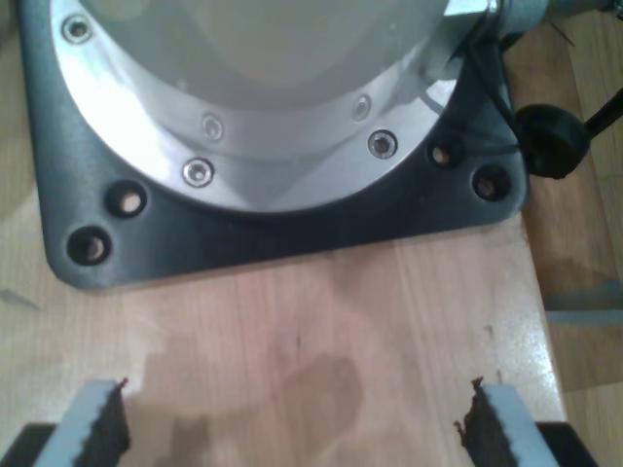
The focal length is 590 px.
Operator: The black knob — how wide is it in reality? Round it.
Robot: About 2cm.
